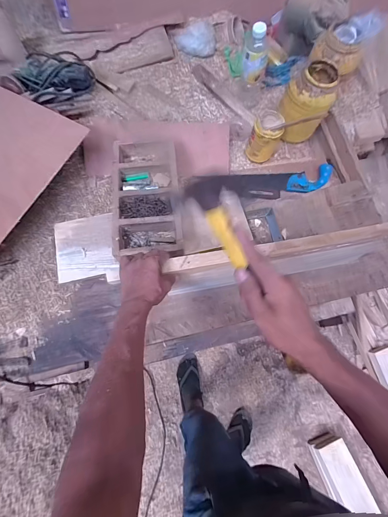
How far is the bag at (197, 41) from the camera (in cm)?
92.0
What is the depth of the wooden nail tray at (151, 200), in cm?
73.8
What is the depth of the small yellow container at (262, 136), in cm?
84.7
